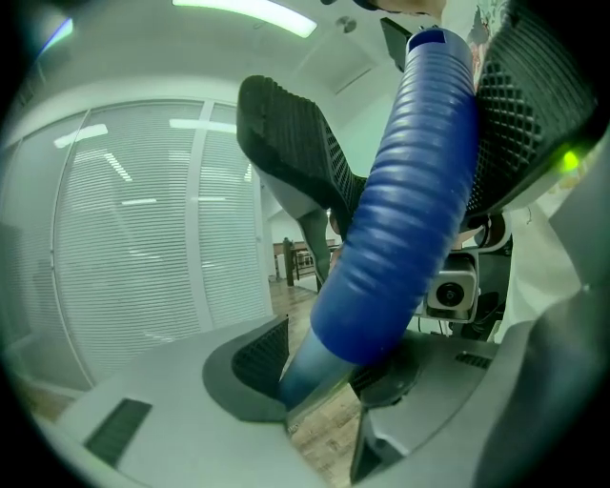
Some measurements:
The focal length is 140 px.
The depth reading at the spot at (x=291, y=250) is 4.2m.
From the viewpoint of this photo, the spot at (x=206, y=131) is 0.8m away.
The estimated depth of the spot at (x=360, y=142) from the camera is 1.2m.
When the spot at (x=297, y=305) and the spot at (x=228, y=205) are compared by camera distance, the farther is the spot at (x=297, y=305).
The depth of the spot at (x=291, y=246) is 4.2m.
